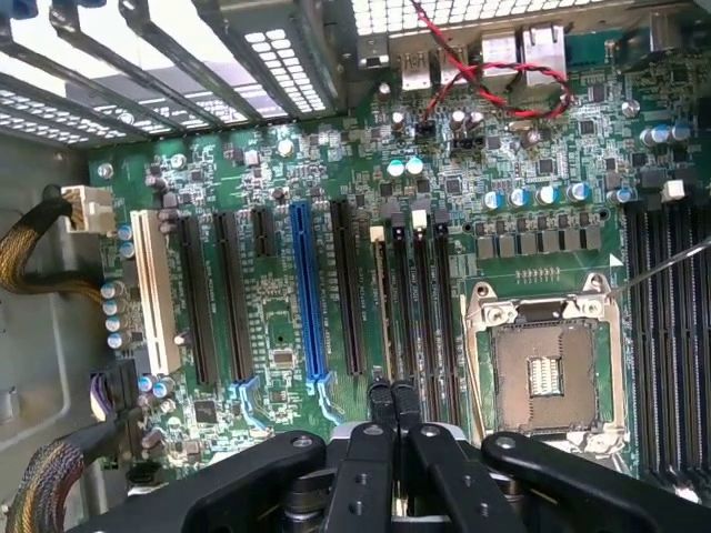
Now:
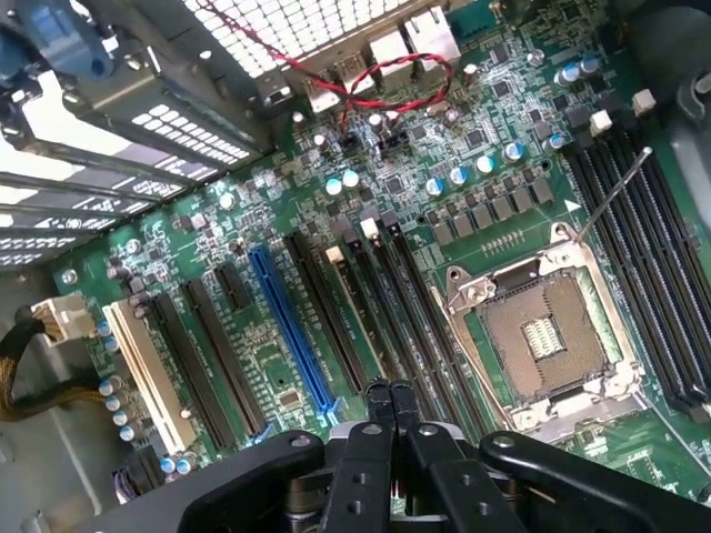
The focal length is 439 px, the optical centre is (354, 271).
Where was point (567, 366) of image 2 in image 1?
[558, 411]
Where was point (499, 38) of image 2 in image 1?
[602, 77]
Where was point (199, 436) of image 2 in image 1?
[183, 366]
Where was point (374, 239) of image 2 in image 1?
[419, 231]
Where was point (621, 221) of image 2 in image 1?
[657, 291]
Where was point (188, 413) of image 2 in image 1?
[181, 340]
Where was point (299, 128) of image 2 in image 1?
[380, 100]
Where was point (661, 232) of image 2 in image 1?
[691, 314]
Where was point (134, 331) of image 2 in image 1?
[155, 244]
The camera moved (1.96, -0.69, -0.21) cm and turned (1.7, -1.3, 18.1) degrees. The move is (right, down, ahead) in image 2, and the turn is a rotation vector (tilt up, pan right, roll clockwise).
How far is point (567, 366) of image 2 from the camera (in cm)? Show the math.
In image 1: (558, 411)
Lens distortion: small
With the camera's turn undone = (558, 411) rotated by (-1.7, 1.3, -18.1) degrees = (608, 353)
Shift in x = 608 - 567 = 41 px
Pixels from centre = 608 - 354 = 254 px
Depth = (focal length * move right - pixels from centre * move ahead) / shift = (439 * 1.96 - 254 * (-0.21)) / 41 = (860.44 - (-53.34)) / 41 = 913.78 / 41 = 22.3 cm
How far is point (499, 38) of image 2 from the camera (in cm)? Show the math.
In image 1: (602, 77)
Lens distortion: small
With the camera's turn undone = (602, 77) rotated by (-1.7, 1.3, -18.1) degrees = (541, 22)
Shift in x = 541 - 499 = 42 px
Pixels from centre = 541 - 354 = 187 px
Depth = (focal length * move right - pixels from centre * move ahead) / shift = (439 * 1.96 - 187 * (-0.21)) / 42 = (860.44 - (-39.27)) / 42 = 899.71 / 42 = 21.4 cm
